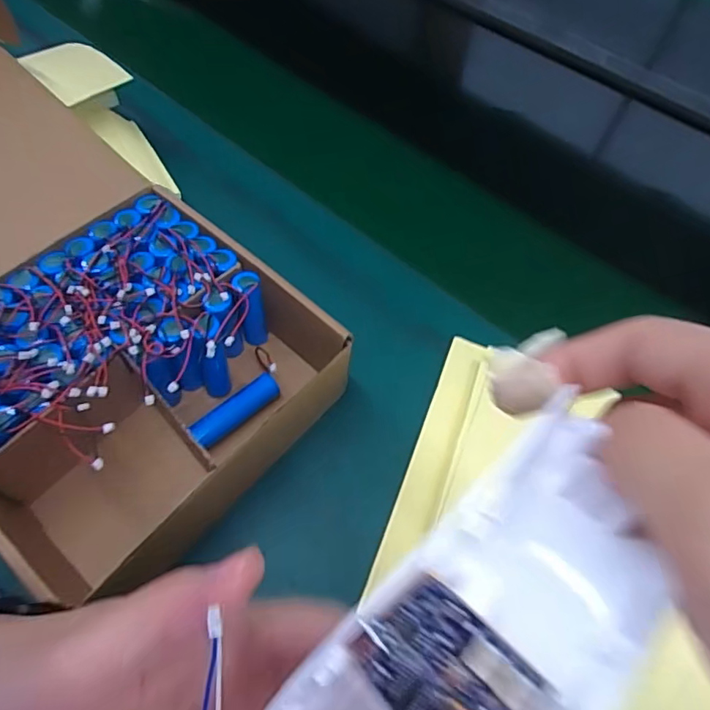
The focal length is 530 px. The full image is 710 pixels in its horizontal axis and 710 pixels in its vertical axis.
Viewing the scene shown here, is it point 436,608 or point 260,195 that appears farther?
point 260,195

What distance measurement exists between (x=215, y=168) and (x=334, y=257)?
16.0 cm

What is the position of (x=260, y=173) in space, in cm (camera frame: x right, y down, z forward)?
(-9.0, -17.4, 48.7)

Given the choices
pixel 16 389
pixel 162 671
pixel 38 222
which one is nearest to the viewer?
pixel 162 671

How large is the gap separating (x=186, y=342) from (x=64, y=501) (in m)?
0.13

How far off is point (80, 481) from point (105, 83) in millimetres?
310

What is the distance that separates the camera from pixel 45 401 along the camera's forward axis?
29.0 cm

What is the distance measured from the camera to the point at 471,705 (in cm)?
12.1

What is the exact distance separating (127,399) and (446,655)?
28.6cm

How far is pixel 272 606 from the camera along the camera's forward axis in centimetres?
18.6

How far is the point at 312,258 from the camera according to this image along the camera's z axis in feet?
1.44

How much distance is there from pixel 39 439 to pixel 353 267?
9.87 inches

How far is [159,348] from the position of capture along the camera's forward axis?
0.30m

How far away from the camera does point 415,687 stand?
127 mm

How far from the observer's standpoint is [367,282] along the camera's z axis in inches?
16.67

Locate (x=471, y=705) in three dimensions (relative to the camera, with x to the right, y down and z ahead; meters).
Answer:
(0.025, 0.074, 0.121)

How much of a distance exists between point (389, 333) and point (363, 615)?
284 millimetres

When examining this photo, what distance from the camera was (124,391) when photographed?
34.7 centimetres

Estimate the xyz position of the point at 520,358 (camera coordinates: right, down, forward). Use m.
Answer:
(0.049, 0.000, 0.158)

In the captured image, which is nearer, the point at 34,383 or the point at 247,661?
the point at 247,661

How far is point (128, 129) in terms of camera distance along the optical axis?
461mm

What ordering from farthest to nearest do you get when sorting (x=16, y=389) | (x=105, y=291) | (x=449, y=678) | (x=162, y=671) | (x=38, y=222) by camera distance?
(x=38, y=222)
(x=105, y=291)
(x=16, y=389)
(x=162, y=671)
(x=449, y=678)

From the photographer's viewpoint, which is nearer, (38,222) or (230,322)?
(230,322)
